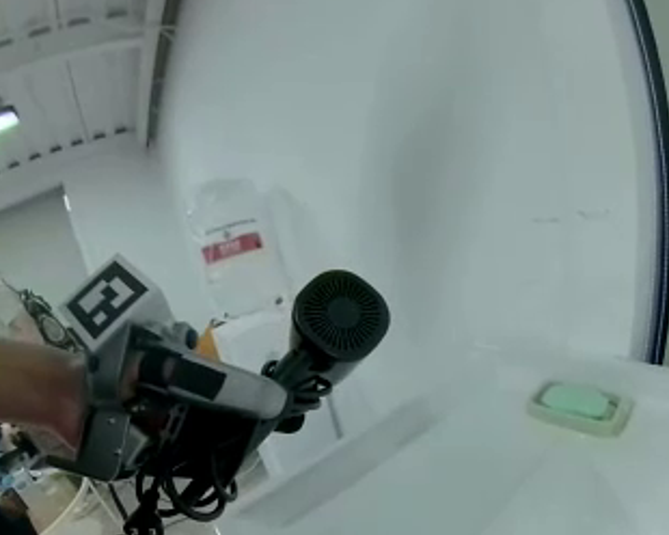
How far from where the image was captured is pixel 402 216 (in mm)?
670

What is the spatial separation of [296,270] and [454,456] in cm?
88.2

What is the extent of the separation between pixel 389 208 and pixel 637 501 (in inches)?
25.28

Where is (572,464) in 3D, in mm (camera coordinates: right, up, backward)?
(259, -196, -248)

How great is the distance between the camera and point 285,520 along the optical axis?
0.262 metres

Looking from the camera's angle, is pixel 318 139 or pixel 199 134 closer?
pixel 318 139

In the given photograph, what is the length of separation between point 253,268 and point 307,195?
0.305 meters

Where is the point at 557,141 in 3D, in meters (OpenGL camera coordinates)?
(0.281, 0.186, -0.386)

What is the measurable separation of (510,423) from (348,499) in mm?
232

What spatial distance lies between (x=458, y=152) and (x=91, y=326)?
21.22 inches

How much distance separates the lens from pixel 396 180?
668 mm

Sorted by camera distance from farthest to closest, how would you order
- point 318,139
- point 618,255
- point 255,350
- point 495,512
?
point 255,350, point 318,139, point 618,255, point 495,512

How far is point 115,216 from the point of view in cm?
321.2

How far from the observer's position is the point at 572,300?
39.1cm

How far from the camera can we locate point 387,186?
69.4 centimetres

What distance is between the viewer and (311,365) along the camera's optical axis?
0.240 meters

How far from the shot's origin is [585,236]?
1.212ft

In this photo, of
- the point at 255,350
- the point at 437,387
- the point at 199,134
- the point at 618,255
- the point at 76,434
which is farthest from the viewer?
the point at 199,134

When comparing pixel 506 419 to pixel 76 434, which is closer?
pixel 76 434

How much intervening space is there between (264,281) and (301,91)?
0.581 m

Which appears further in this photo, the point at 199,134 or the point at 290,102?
the point at 199,134

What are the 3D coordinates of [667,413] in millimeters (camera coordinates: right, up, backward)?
(396, -139, -243)

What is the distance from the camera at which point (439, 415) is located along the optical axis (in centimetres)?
39.7
